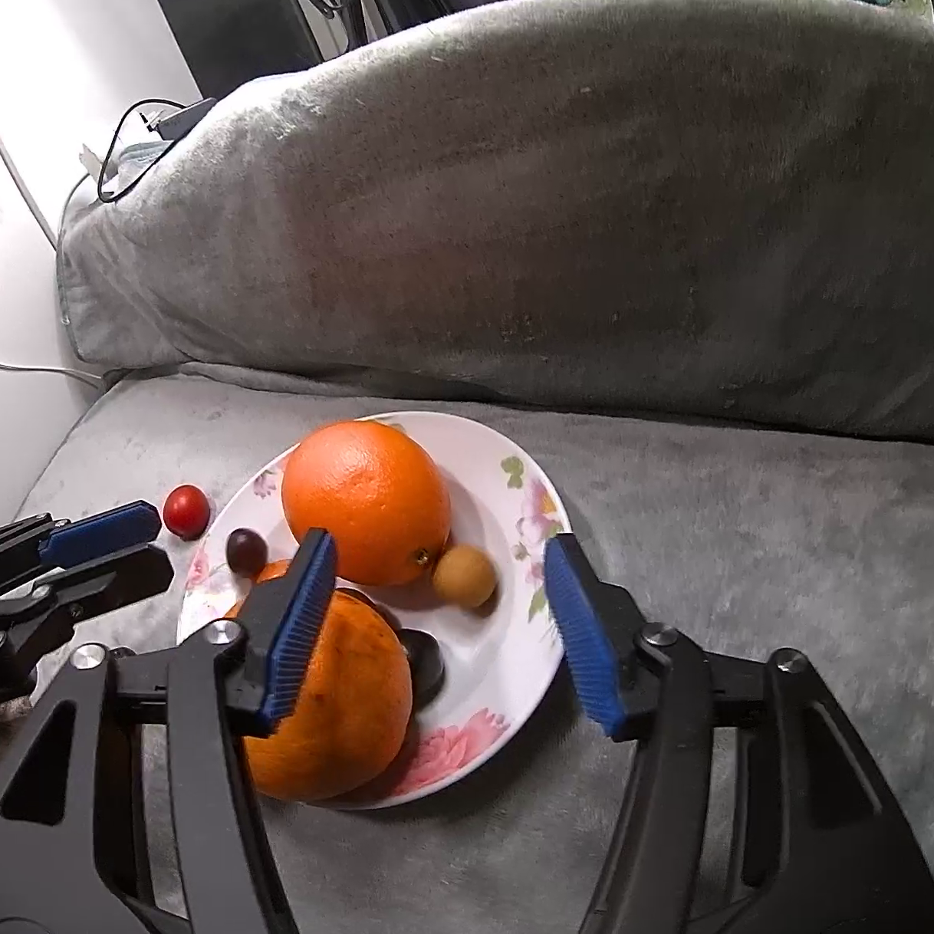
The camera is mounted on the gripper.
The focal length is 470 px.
Q: In pixel coordinates, is x of the brown round fruit seen at (465, 579) minus x of the small dark wrinkled fruit seen at (243, 547) positive or negative?
A: Positive
Q: If the camera's near clipping plane were pushed steadily outward, which of the brown round fruit seen at (465, 579) or the tomato seen at (188, 510) would get clipped first?
A: The brown round fruit
Q: With the camera turned upside down around its lens axis, which side of the brown round fruit seen at (465, 579) would the small dark wrinkled fruit seen at (243, 547) be on, left or right?
A: Right
